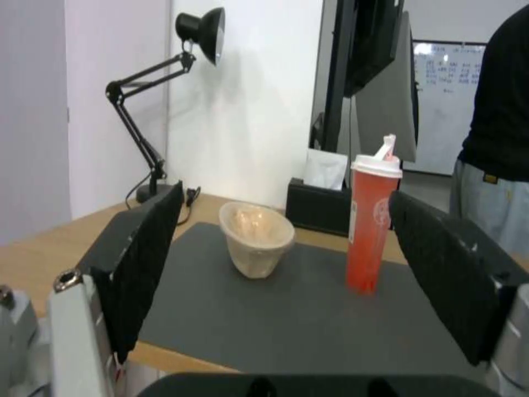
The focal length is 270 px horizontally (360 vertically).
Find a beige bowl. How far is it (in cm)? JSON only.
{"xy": [258, 251], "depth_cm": 44.4}
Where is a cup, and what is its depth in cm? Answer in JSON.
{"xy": [375, 175], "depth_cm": 45.1}
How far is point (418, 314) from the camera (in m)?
0.450
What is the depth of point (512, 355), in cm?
7.1
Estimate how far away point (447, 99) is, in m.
2.501
